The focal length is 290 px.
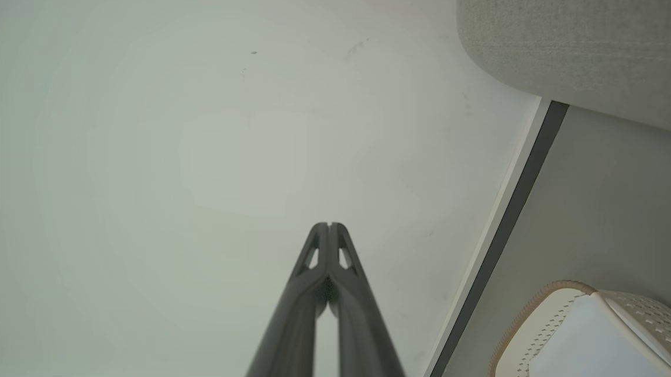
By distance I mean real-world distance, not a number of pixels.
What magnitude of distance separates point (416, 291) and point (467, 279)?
0.450ft

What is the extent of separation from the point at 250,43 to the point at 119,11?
205mm

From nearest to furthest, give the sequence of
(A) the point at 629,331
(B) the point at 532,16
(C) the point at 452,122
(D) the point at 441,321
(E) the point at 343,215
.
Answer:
(B) the point at 532,16, (A) the point at 629,331, (C) the point at 452,122, (E) the point at 343,215, (D) the point at 441,321

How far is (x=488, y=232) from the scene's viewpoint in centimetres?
67.0

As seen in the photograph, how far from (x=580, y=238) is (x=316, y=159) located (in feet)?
1.70

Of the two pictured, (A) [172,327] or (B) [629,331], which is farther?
(A) [172,327]

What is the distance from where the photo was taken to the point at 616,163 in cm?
46.0

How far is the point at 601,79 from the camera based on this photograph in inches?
7.91

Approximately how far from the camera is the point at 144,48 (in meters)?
0.47

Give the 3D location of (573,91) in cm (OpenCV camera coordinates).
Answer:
(20.3, -8.3, 24.3)

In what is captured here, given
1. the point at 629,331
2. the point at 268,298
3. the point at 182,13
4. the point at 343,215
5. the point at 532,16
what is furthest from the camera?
the point at 268,298

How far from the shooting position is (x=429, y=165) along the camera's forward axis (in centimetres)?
59.7

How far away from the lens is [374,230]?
0.65 metres

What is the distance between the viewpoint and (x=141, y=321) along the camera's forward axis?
71.3cm

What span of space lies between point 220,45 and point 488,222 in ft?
2.16

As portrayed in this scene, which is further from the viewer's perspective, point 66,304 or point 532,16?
point 66,304

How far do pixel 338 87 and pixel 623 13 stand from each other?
0.40m

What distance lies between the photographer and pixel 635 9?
15.2 cm

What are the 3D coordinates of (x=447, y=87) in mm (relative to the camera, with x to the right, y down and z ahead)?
(203, -185, 535)

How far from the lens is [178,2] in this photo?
17.62 inches

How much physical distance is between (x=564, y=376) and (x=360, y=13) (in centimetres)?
67.4

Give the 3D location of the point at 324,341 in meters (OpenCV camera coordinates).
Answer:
(-0.034, 0.440, 0.783)

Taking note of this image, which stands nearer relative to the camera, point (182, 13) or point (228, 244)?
point (182, 13)
